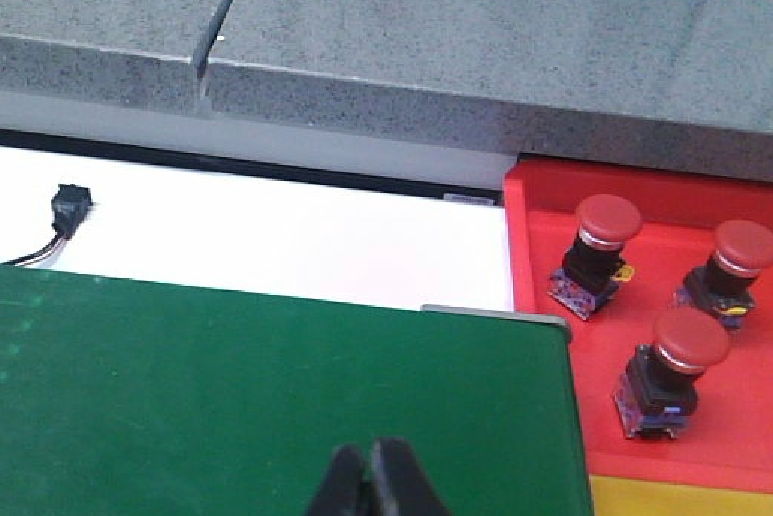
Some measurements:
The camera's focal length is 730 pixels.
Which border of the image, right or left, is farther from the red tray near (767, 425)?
left

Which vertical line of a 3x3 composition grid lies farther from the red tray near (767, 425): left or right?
left

